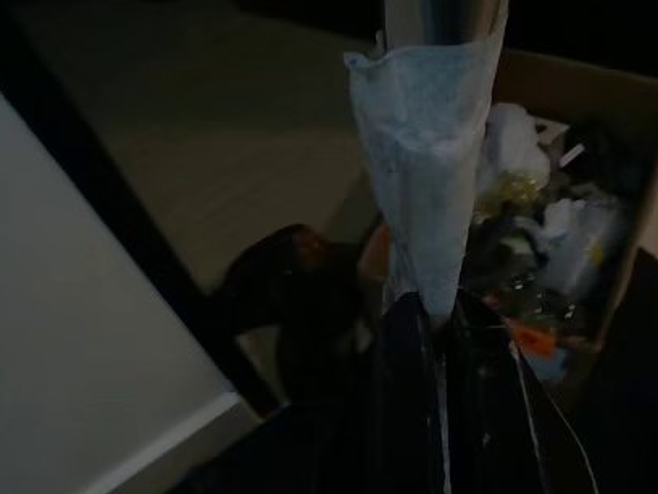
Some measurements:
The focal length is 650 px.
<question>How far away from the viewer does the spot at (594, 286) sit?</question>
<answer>Approximately 68.7 cm.</answer>
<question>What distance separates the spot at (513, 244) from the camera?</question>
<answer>Approximately 71.1 cm.</answer>
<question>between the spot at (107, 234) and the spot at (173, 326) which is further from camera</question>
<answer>The spot at (173, 326).</answer>
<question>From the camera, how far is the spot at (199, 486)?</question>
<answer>Approximately 72.2 cm.</answer>
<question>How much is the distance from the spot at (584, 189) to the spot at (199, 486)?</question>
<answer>Approximately 57.1 cm.</answer>
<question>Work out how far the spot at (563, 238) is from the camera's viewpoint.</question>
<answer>Approximately 71.1 cm.</answer>
